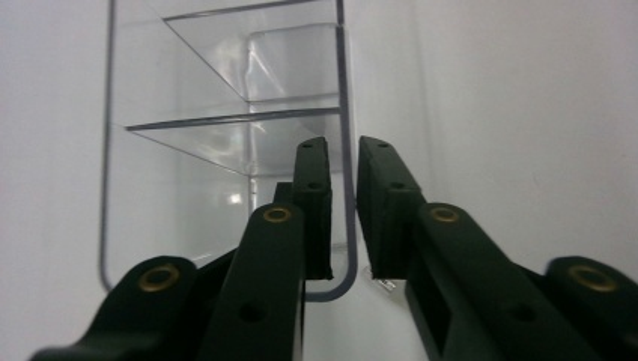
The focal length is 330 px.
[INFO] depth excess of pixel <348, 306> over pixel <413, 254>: 88 millimetres
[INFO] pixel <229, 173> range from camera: 191 millimetres
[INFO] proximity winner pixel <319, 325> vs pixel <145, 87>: Pixel <319, 325>
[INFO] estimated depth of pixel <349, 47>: 183 millimetres
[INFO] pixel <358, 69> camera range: 181 millimetres
